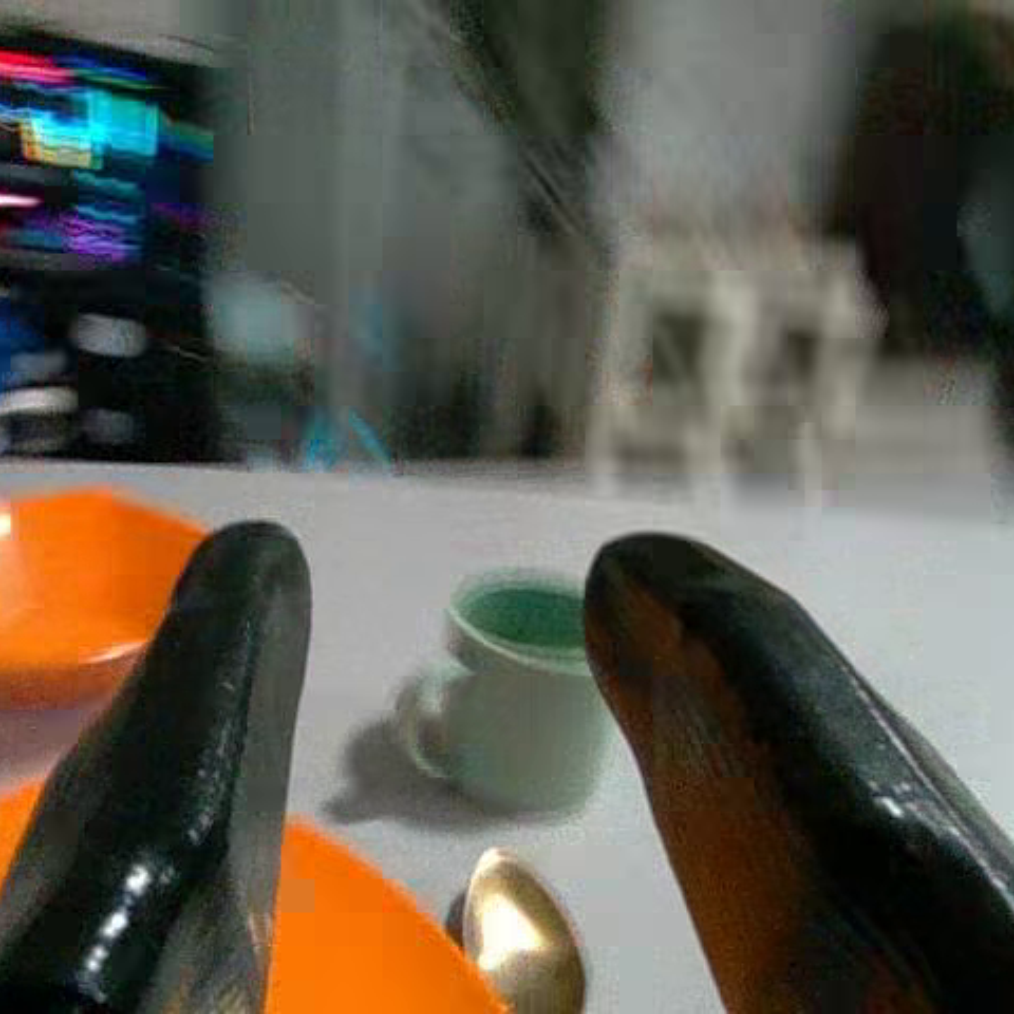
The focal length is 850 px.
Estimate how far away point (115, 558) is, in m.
0.482
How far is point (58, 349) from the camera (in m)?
0.973
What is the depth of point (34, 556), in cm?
47.7
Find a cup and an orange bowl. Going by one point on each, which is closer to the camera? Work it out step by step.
Cup: at (501, 719), depth ≈ 34.3 cm
Orange bowl: at (28, 601), depth ≈ 46.5 cm
Depths: 34.3 < 46.5
Closer to the camera: cup
